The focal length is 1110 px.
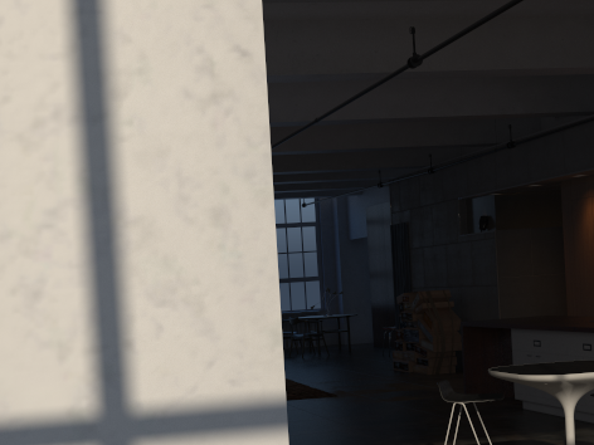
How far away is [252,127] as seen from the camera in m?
1.31

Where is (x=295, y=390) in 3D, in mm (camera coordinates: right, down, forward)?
(-25, 2400, 15819)

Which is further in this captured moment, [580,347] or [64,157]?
[580,347]

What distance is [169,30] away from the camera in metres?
1.29

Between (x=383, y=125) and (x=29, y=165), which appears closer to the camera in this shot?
(x=29, y=165)

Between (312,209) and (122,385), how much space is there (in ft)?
85.1

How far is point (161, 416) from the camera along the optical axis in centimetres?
126

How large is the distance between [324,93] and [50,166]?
1238 centimetres

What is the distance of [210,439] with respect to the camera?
127 centimetres

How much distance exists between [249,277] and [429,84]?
12805 mm

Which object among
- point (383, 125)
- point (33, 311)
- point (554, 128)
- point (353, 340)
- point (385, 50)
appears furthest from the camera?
point (353, 340)

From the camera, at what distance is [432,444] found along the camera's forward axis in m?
10.2

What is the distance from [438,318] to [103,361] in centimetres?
1627

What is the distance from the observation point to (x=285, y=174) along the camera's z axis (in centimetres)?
1965

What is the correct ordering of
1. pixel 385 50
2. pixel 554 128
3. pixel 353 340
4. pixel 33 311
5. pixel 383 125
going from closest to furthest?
pixel 33 311
pixel 385 50
pixel 554 128
pixel 383 125
pixel 353 340

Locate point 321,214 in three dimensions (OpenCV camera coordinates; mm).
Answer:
(578, -182, 27102)

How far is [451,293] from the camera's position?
18277 millimetres

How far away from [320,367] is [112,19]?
1896 centimetres

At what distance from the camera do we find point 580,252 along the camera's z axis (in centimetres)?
1523

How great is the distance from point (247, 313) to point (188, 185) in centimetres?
16

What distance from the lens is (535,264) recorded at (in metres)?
16.8

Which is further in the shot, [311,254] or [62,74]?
[311,254]

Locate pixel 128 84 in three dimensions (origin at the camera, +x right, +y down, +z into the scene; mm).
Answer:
(-192, -156, 1278)
